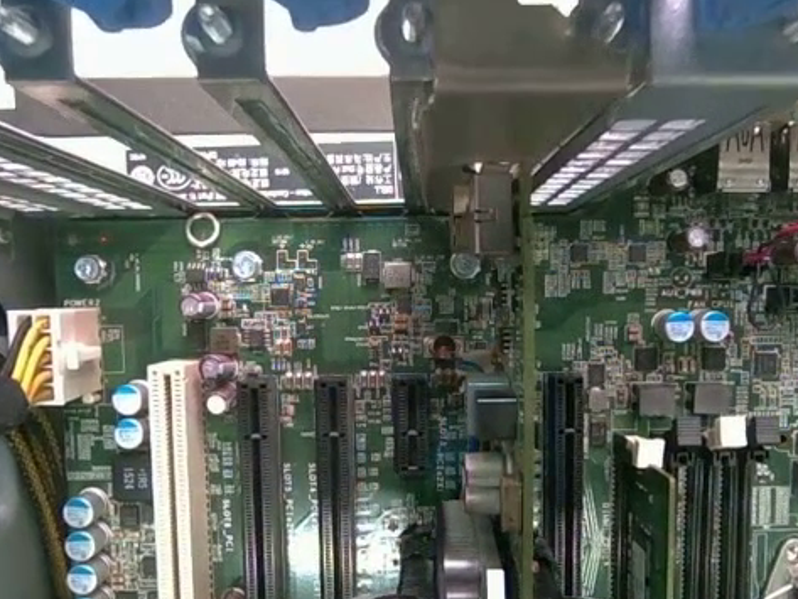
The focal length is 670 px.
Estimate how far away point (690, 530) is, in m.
0.183
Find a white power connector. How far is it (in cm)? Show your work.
Pixel: (73, 328)
Edge pixels: (53, 310), (58, 406)
Size in the image = sqrt((58 - 53)^2 + (406 - 310)^2) = 96 px
Real size ≈ 2.3 cm
Distance from the camera = focal length * real size / size in the image = 670 * 2.3 / 96 = 16.1 cm
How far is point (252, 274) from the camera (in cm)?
17.7
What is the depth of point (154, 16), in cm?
6.5
